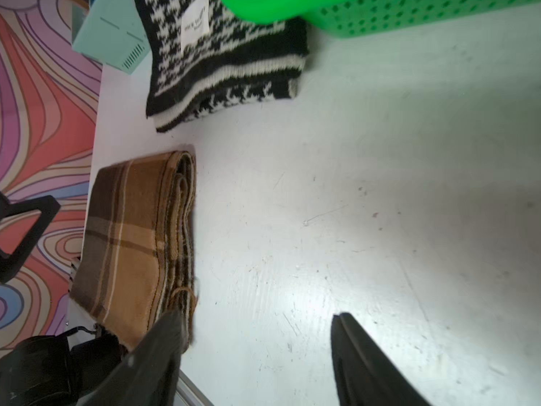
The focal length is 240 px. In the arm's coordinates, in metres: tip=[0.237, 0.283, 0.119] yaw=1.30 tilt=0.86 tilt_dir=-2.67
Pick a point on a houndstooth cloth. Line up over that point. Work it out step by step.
Houndstooth cloth: pixel (242, 64)
Going straight down, the gripper lands at: (355, 278)
Offset right in the picture ≈ -0.074 m
Offset up in the picture ≈ 0.166 m
Picture right, in the arm's axes = (cos(yaw), sin(yaw)) = (cos(1.30), sin(1.30)) = (0.267, 0.964)
Picture up, in the arm's axes = (-sin(yaw), cos(yaw)) = (-0.964, 0.267)
Move = offset right * picture right + offset up * picture up = -0.074 * (0.267, 0.964) + 0.166 * (-0.964, 0.267) = (-0.180, -0.027) m
New position = tip + move = (0.237, 0.283) + (-0.180, -0.027) = (0.057, 0.256) m
Length of the move = sqrt((-0.180)^2 + (-0.027)^2) = 0.182 m
Lined up before moving (within 0.02 m)? 0.182 >= 0.02, so no
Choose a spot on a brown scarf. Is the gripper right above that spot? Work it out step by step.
Brown scarf: pixel (134, 276)
Going straight down, the gripper lands at: (355, 278)
Offset right in the picture ≈ -0.272 m
Offset up in the picture ≈ -0.028 m
Picture right, in the arm's axes = (cos(yaw), sin(yaw)) = (cos(1.30), sin(1.30)) = (0.267, 0.964)
Picture up, in the arm's axes = (-sin(yaw), cos(yaw)) = (-0.964, 0.267)
Move = offset right * picture right + offset up * picture up = -0.272 * (0.267, 0.964) + (-0.028) * (-0.964, 0.267) = (-0.046, -0.270) m
New position = tip + move = (0.237, 0.283) + (-0.046, -0.270) = (0.191, 0.013) m
Length of the move = sqrt((-0.046)^2 + (-0.270)^2) = 0.274 m
Lined up (within 0.02 m)? 0.274 >= 0.02, so no
